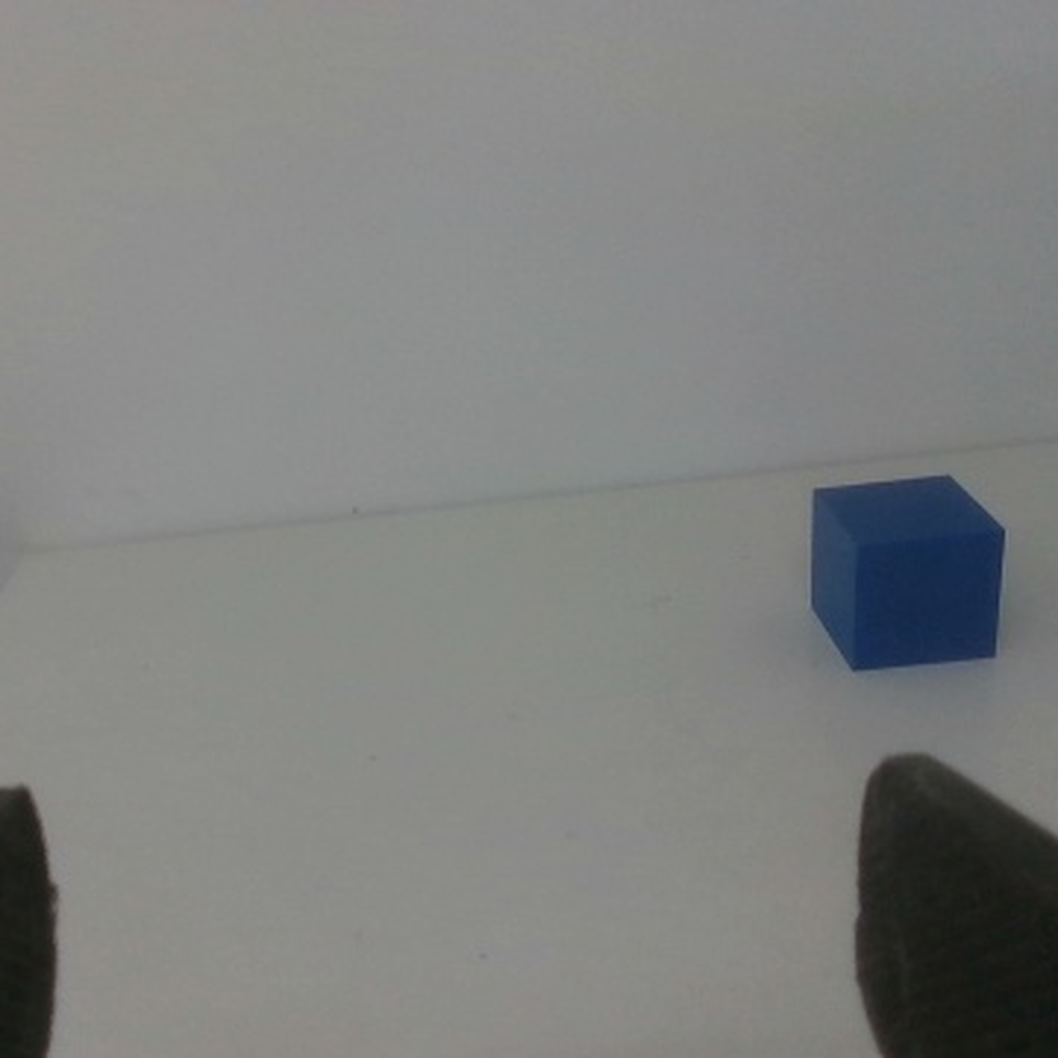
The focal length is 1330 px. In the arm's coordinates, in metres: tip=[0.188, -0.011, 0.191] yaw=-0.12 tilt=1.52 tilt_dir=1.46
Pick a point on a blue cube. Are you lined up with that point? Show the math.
Blue cube: pixel (909, 542)
Going straight down, the gripper lands: below the picture
Gap right in the picture ≈ 0.150 m
Gap up in the picture ≈ 0.317 m
Picture right, in the arm's axes = (cos(yaw), sin(yaw)) = (cos(-0.12), sin(-0.12)) = (0.993, -0.120)
Picture up, in the arm's axes = (-sin(yaw), cos(yaw)) = (0.120, 0.993)
Move = gap right × picture right + gap up × picture up = 0.150 × (0.993, -0.120) + 0.317 × (0.120, 0.993) = (0.187, 0.297) m
Target = tip + move = (0.188, -0.011) + (0.187, 0.297) = (0.375, 0.286) m
Length of the move = √(0.187² + 0.297²) = 0.351 m
Lined up (within 0.02 m)? 0.351 ≥ 0.02, so no
